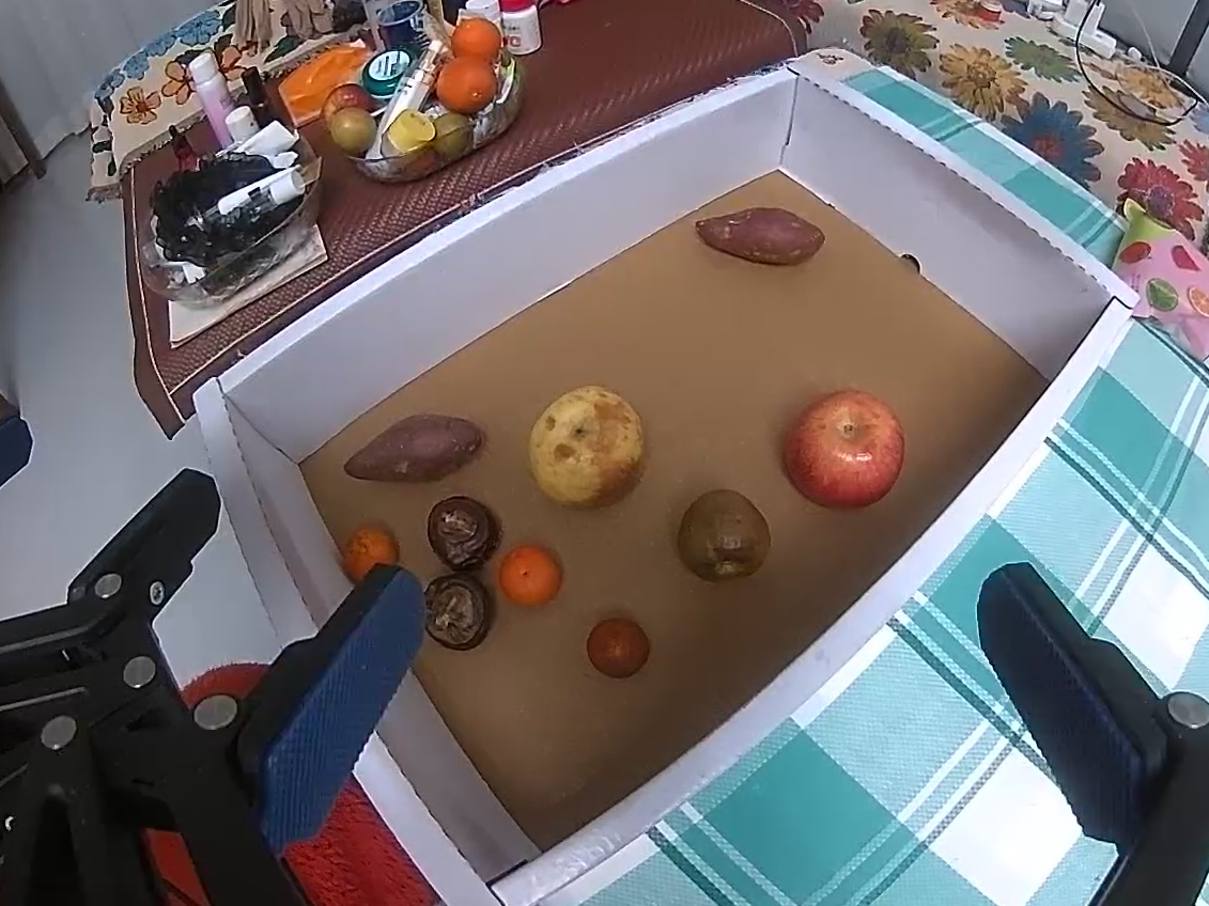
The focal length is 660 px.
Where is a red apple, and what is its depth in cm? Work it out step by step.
Location: (845, 452)
Endpoints: (785, 448), (903, 448)
Span in pixels = 903 - 785 = 118 px
Real span: about 6.6 cm
Depth = focal length * real span / span in pixels = 660 * 6.6 / 118 = 36.9 cm
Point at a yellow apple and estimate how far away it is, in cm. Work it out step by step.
Location: (589, 442)
Endpoints: (586, 386), (586, 506)
Span in pixels = 506 - 386 = 120 px
Real span: about 6.6 cm
Depth = focal length * real span / span in pixels = 660 * 6.6 / 120 = 36.3 cm
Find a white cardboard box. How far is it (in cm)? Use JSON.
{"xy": [1058, 307], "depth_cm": 39.6}
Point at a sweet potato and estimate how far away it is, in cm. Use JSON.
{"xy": [422, 447], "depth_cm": 35.7}
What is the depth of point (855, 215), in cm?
50.8
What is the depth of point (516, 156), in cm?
68.0
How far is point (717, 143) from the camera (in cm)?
46.8
